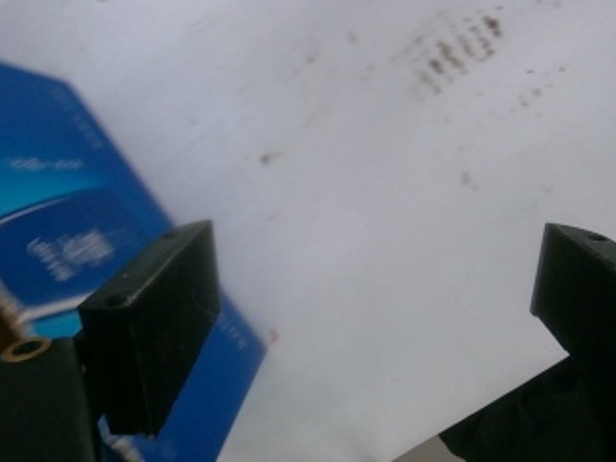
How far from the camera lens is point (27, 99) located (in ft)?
0.817

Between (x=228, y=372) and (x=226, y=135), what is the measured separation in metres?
0.161

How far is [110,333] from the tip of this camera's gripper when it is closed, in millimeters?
66

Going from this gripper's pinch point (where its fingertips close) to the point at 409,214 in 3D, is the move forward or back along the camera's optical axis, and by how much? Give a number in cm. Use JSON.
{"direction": "forward", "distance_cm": 18.7}

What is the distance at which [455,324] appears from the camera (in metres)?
0.311

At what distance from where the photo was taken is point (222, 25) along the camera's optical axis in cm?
28.8

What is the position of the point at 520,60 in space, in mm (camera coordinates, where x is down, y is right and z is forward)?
(-116, 144, 272)

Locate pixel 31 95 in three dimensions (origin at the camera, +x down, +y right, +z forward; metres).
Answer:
(-0.080, -0.163, 0.255)

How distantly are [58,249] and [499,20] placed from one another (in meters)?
0.294

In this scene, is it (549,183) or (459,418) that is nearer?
(549,183)

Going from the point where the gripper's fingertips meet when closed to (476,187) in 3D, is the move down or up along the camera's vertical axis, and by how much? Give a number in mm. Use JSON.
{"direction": "up", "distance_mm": 37}

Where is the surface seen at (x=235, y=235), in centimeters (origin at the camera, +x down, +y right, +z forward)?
(0.4, -5.3, 31.4)

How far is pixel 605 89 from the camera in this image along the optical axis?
0.270 meters

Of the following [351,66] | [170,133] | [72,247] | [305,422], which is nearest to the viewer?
[72,247]

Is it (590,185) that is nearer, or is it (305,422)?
(590,185)

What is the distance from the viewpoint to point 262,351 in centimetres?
32.2

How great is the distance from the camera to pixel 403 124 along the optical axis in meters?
0.288

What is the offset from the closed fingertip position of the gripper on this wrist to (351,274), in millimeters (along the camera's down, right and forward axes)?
(26, 15, 200)

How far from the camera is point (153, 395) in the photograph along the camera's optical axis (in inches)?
2.96

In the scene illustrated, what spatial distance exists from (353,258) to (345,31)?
15.9 centimetres

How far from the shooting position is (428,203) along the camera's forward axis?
0.296 meters

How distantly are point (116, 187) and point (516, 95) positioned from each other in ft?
0.901

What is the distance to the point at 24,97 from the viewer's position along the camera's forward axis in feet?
0.808

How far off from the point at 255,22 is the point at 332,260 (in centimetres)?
17.5

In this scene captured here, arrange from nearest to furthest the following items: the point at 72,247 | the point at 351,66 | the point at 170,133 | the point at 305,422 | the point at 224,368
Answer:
the point at 72,247, the point at 224,368, the point at 351,66, the point at 170,133, the point at 305,422

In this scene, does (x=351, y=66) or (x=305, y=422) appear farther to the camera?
(x=305, y=422)

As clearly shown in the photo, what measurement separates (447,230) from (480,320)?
75 millimetres
